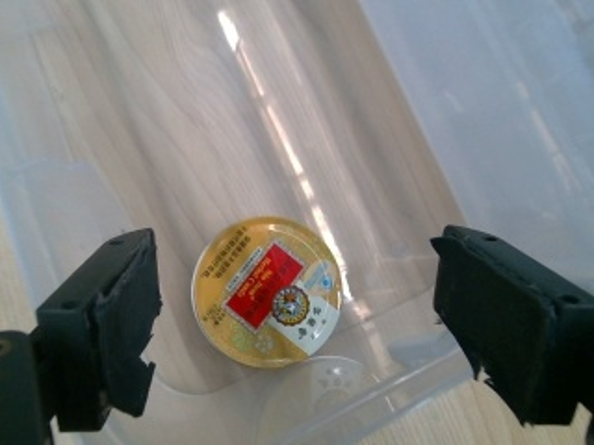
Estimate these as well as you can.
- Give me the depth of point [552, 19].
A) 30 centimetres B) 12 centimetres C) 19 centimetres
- A
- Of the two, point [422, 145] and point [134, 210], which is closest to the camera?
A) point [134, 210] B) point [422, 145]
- A
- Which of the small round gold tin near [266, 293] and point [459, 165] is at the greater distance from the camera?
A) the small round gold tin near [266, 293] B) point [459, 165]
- B
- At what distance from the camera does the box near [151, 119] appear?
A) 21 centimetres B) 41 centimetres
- A
